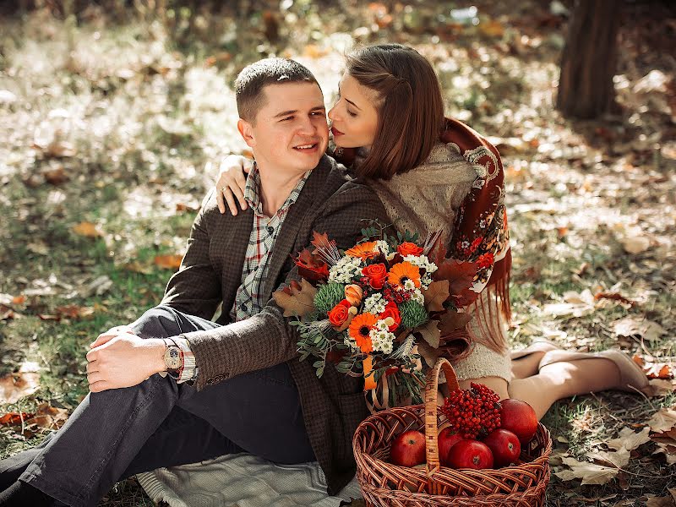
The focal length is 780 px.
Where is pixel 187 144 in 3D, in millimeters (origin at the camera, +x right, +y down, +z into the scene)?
(-1217, -876, 6277)

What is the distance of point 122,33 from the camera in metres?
8.07

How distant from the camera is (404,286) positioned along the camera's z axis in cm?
256

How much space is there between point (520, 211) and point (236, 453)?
2.86 meters

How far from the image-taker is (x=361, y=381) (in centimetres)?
301

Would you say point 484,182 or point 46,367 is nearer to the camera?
point 484,182

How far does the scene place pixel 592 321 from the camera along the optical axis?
13.5ft

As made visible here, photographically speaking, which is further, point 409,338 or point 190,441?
point 190,441

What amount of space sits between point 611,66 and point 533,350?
3755 mm

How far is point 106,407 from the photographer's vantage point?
256 cm

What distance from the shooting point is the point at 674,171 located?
19.2 feet

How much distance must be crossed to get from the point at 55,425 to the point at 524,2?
7476 mm

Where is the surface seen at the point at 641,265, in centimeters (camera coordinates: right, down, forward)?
(182, 7, 465)

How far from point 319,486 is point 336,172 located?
4.08 ft

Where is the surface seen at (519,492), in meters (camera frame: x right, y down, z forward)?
(0.54, 0.71, 2.32)

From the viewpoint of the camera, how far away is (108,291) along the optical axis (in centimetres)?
456

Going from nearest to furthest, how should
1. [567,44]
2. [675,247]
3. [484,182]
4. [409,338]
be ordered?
[409,338] → [484,182] → [675,247] → [567,44]

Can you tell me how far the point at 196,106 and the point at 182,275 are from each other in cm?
379

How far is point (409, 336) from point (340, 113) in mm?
1047

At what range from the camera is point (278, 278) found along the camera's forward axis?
3.06 metres

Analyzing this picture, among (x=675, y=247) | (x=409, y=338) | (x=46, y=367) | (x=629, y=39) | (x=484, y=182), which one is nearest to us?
(x=409, y=338)

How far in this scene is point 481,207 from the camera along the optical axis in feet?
10.1

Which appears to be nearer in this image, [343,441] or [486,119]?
[343,441]
